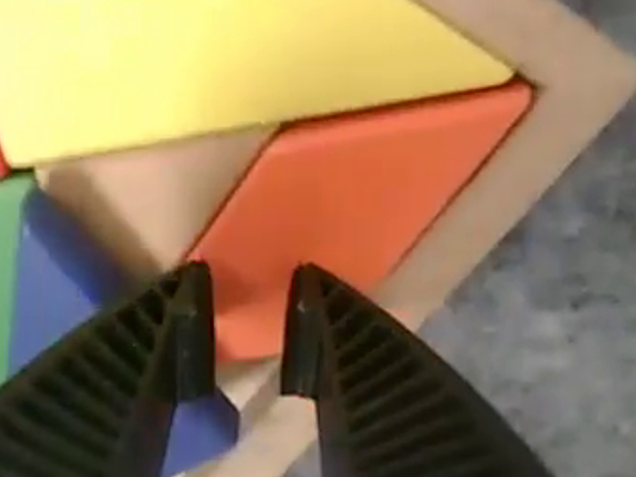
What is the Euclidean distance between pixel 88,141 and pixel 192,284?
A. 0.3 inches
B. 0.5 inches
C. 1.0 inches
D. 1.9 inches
C. 1.0 inches
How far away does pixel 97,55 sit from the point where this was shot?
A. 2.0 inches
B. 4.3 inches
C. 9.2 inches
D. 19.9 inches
B. 4.3 inches
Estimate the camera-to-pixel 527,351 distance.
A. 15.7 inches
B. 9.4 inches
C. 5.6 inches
C. 5.6 inches
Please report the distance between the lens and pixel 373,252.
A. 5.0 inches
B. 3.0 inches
A. 5.0 inches
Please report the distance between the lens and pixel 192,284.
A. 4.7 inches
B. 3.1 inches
A. 4.7 inches
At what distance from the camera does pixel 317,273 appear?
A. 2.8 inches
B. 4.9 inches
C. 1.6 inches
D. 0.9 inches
B. 4.9 inches
